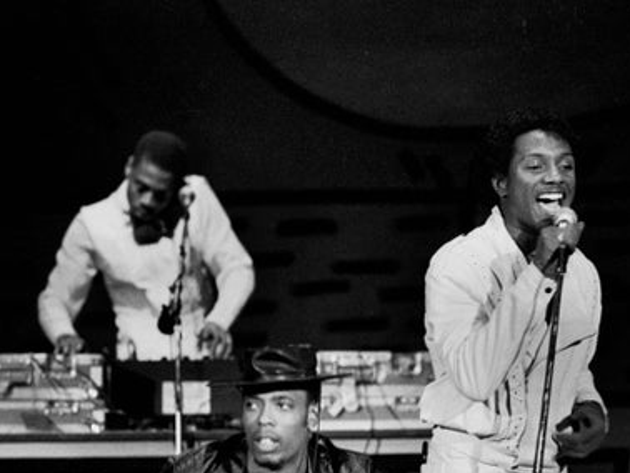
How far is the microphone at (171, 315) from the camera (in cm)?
1100.0
